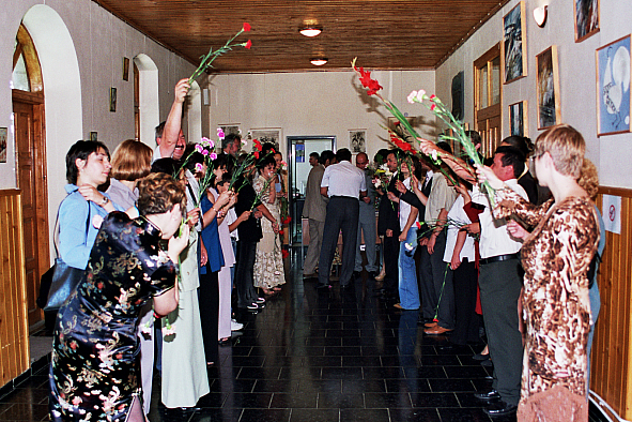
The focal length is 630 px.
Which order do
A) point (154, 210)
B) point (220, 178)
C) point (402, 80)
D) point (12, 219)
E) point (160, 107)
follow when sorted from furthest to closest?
point (402, 80), point (160, 107), point (220, 178), point (12, 219), point (154, 210)

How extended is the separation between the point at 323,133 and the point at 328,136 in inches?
5.2

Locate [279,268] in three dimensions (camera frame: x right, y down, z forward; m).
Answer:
(-0.48, 0.75, 8.35)

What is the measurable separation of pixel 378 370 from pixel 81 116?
12.7 ft

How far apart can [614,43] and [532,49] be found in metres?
2.44

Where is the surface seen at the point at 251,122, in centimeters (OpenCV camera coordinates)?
(-133, -183, 1325)

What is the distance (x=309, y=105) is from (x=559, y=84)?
830cm

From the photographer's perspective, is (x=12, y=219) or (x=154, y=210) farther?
(x=12, y=219)

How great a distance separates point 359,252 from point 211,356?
4678mm

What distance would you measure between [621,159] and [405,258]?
3.41m

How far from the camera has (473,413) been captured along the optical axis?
4.05 m

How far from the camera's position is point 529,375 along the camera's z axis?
271 cm

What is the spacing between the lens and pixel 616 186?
3.84m

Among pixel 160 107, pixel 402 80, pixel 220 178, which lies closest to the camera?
pixel 220 178

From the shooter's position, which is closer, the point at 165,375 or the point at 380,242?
the point at 165,375

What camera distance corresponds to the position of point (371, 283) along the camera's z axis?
8.88 m

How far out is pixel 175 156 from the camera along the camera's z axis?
4.52m

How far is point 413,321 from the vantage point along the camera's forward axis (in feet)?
21.4

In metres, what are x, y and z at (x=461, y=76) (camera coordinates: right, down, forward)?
(2.24, -2.07, 9.78)

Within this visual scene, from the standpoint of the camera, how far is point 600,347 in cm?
399

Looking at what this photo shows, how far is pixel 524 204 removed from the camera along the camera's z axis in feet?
9.63

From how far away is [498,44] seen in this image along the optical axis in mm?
7353

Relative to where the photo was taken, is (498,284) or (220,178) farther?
(220,178)
